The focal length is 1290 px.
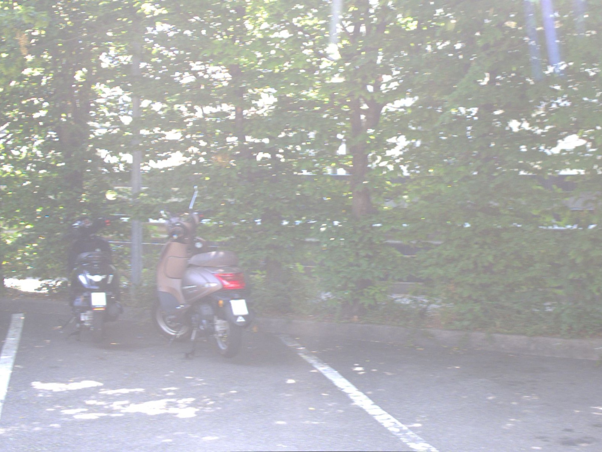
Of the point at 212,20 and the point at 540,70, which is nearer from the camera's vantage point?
the point at 540,70

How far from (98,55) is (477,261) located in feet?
15.7

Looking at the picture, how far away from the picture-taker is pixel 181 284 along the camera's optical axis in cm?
1117

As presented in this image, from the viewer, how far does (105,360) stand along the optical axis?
10.6m

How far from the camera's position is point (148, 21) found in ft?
42.0

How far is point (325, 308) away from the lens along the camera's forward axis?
12.1 m

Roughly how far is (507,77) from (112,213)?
15.1ft

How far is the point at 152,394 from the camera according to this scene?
902 cm

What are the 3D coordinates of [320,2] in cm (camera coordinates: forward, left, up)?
(1290, -19, 222)

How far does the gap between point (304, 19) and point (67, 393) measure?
3991 millimetres

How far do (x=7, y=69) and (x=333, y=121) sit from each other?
3537 millimetres

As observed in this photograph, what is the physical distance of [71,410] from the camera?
8519mm

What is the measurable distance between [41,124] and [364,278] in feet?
13.0

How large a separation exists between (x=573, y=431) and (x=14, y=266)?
28.4 feet

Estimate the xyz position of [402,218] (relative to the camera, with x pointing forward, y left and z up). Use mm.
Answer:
(11482, -902, 67)

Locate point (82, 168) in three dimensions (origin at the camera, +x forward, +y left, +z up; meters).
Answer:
(13.39, 2.27, 0.59)

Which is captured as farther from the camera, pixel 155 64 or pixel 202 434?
pixel 155 64

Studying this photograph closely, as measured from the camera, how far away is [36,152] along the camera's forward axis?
14824 millimetres

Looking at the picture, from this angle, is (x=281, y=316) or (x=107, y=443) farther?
(x=281, y=316)

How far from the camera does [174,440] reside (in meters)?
7.56

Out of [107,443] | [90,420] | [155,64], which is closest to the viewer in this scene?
[107,443]

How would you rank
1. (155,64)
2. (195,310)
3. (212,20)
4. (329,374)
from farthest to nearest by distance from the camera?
1. (155,64)
2. (212,20)
3. (195,310)
4. (329,374)

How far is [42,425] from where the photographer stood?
312 inches
